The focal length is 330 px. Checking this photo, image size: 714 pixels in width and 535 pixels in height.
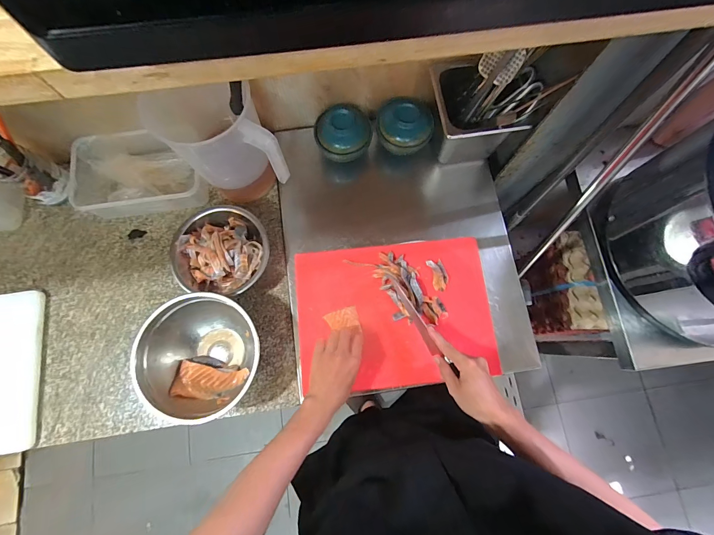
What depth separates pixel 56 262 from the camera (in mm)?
714

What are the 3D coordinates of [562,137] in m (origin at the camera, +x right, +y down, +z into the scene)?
(0.406, -0.257, 0.649)

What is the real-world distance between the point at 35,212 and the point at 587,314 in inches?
57.54

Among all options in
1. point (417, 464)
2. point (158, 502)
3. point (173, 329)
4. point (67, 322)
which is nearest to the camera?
point (417, 464)

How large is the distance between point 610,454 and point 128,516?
2184mm

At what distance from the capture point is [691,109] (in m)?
0.696

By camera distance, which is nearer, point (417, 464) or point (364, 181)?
point (417, 464)

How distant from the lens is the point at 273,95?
2.231 ft

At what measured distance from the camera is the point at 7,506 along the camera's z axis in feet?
4.746

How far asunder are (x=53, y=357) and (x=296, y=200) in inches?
23.17

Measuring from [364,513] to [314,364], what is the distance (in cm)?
23.9

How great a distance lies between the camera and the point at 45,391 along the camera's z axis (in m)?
0.649

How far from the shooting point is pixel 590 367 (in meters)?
1.508

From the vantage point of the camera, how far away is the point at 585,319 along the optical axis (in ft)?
3.164

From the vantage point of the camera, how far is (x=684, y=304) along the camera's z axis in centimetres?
54.5

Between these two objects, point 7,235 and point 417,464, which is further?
point 7,235

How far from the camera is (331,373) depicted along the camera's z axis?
0.548m

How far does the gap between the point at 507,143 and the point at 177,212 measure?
824 millimetres

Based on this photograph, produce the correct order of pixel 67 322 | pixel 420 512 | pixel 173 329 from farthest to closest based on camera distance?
pixel 67 322, pixel 173 329, pixel 420 512

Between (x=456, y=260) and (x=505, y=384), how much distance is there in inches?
45.24

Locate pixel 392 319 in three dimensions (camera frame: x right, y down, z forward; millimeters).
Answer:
(71, 102, 650)

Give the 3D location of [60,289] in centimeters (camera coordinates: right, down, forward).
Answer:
(-63.2, 4.6, 70.1)

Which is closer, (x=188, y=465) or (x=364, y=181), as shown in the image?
(x=364, y=181)
